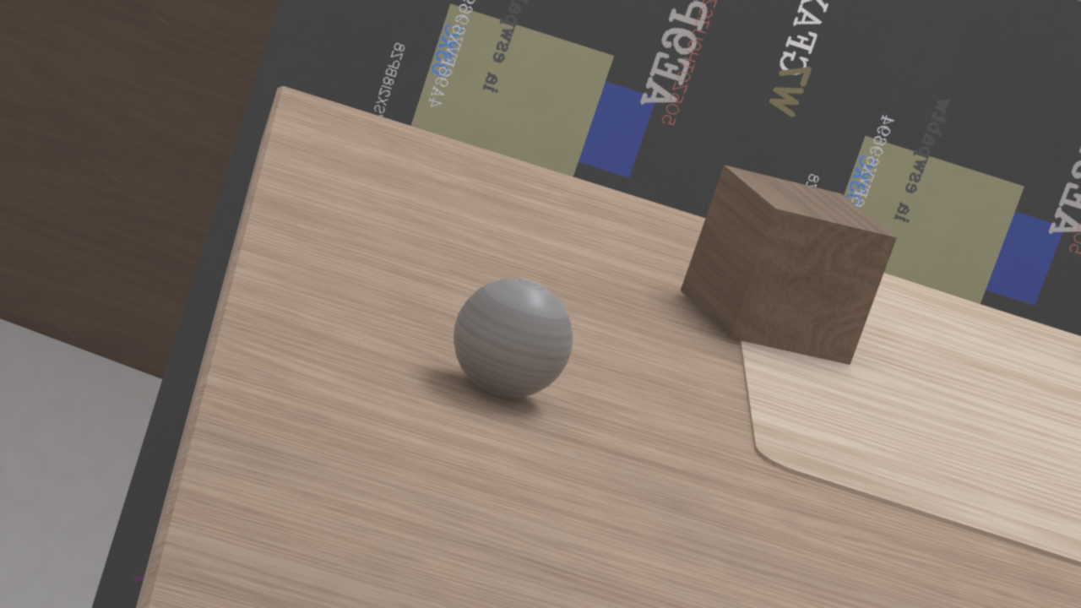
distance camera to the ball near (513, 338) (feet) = 3.5
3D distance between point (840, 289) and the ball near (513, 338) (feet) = 0.8
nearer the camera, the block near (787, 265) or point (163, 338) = block near (787, 265)
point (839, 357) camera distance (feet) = 4.1
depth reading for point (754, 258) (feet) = 4.1
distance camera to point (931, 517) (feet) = 3.6
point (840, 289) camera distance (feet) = 4.1
